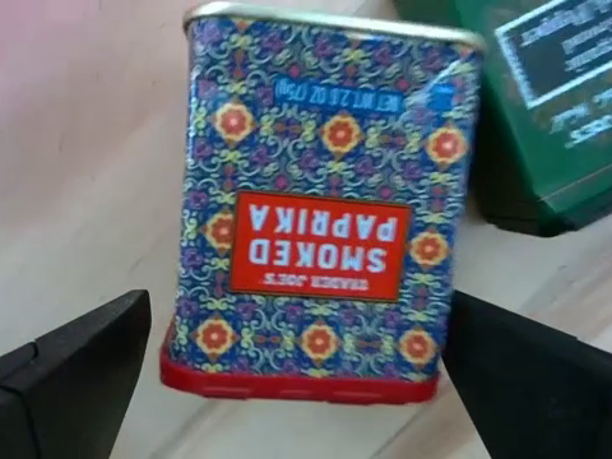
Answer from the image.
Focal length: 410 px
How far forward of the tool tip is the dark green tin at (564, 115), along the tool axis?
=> 0.2in
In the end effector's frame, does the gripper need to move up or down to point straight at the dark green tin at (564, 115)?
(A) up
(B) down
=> A
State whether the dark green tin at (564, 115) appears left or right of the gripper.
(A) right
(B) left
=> A
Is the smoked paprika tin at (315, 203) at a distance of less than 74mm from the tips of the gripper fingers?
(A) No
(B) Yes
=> B
